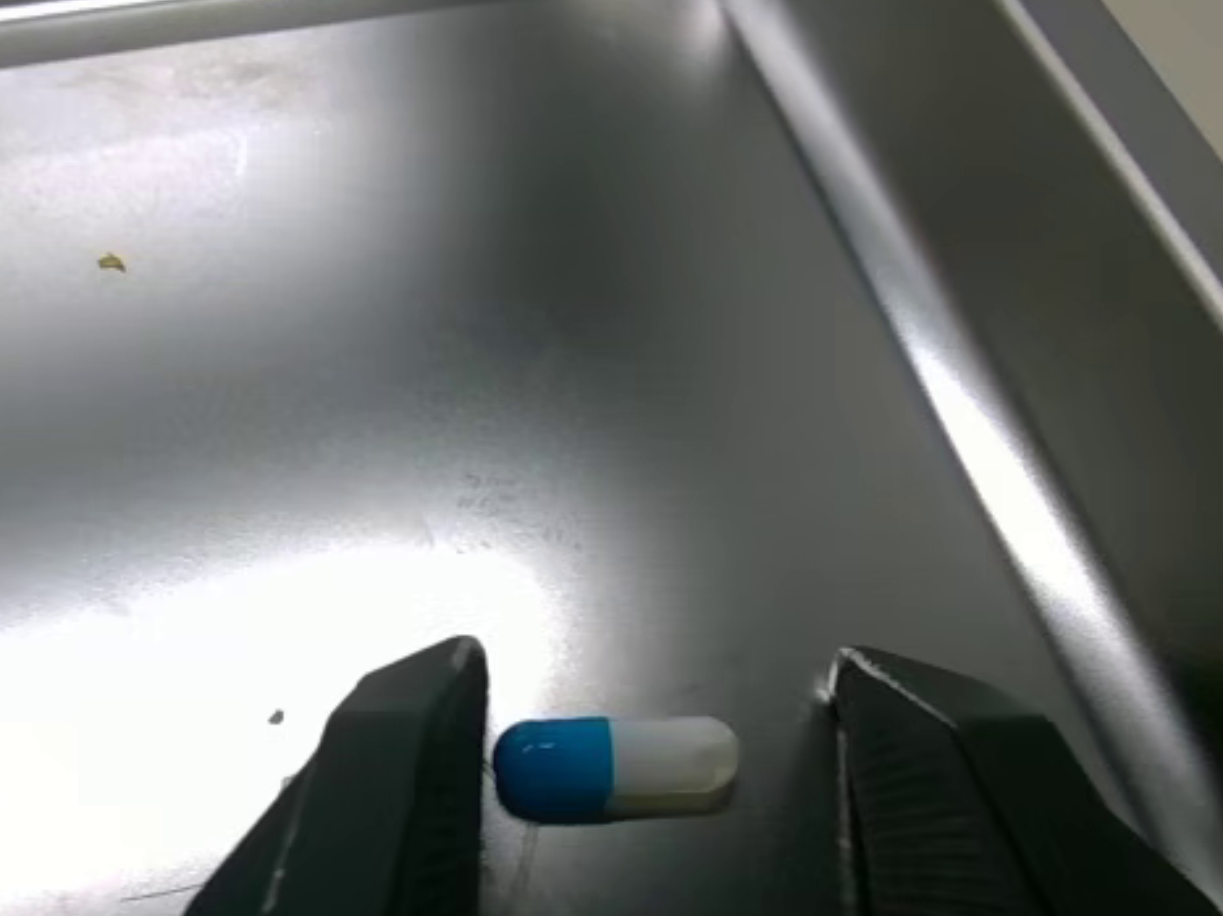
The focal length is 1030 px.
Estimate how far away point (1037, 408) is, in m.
0.11
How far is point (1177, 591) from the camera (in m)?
0.10
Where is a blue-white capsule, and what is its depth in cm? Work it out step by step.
Location: (562, 767)
Edges: (494, 770), (736, 770)
Size in the image = 736 - 494 = 242 px
Physical size ≈ 2.3 cm
Depth = focal length × physical size / size in the image = 1030 × 2.3 / 242 = 9.8 cm
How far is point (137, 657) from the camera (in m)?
0.10
